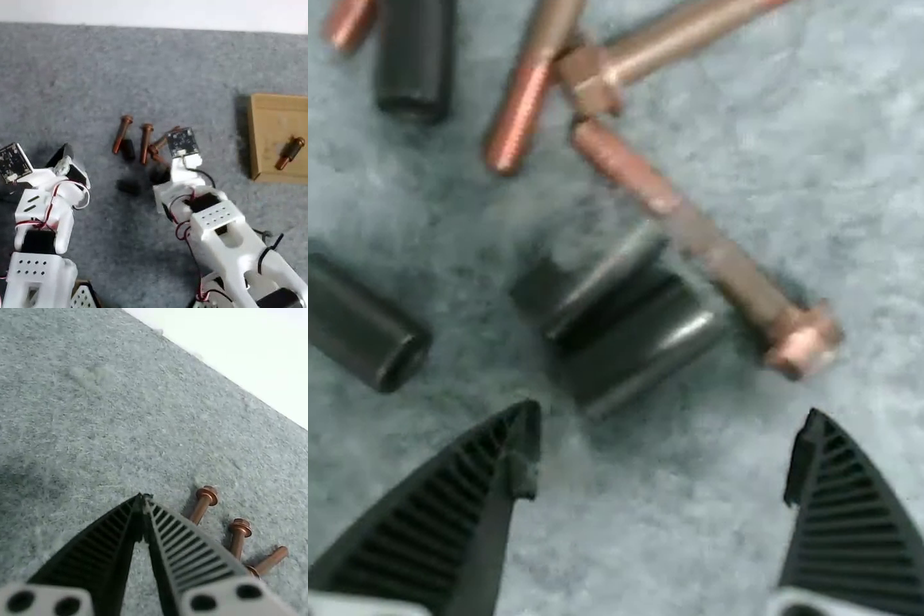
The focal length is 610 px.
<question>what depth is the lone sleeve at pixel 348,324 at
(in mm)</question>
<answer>Approximately 131 millimetres.</answer>
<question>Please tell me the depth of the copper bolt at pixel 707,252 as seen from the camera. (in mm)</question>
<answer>Approximately 139 millimetres.</answer>
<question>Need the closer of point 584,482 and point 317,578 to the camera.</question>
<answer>Point 317,578.</answer>
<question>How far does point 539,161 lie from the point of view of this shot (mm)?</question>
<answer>Approximately 144 millimetres.</answer>
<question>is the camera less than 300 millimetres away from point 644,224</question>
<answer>Yep.</answer>
